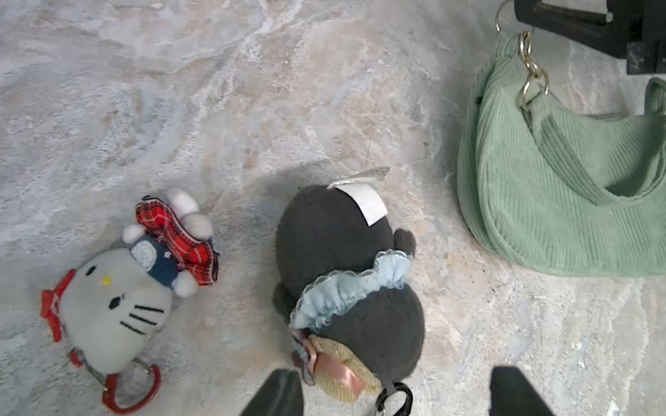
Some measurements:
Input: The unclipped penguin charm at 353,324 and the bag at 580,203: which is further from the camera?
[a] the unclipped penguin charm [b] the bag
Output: b
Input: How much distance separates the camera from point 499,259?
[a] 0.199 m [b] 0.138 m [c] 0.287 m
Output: c
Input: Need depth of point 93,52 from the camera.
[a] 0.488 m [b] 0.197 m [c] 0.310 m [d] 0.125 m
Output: c
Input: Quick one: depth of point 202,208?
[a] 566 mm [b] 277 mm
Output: b
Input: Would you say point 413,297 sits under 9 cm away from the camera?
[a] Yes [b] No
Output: b
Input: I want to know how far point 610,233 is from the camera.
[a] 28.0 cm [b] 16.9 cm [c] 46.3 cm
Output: a
